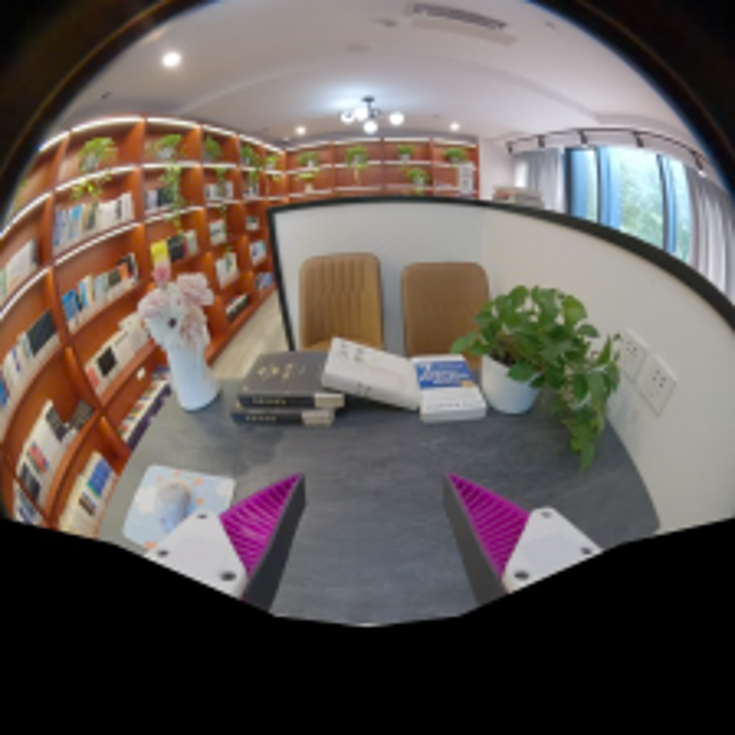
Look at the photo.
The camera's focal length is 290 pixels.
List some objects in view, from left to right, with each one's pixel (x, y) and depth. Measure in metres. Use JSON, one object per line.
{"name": "white computer mouse", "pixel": [172, 503], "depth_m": 0.373}
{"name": "white flower vase", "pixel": [191, 378], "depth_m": 0.615}
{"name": "book", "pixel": [244, 415], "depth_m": 0.590}
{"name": "book", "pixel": [293, 378], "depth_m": 0.621}
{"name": "brown leather chair", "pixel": [339, 296], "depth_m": 1.396}
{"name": "book", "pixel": [352, 369], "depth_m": 0.600}
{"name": "green potted plant", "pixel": [356, 159], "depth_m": 3.631}
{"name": "green potted plant", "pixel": [418, 178], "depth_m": 3.793}
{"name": "brown leather chair", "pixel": [441, 303], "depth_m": 1.157}
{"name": "book", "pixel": [447, 388], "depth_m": 0.624}
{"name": "green potted plant", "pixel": [454, 155], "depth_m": 3.472}
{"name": "white flower vase", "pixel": [503, 395], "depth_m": 0.560}
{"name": "green potted plant", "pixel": [529, 339], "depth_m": 0.428}
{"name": "grey curtain", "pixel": [543, 172], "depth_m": 2.625}

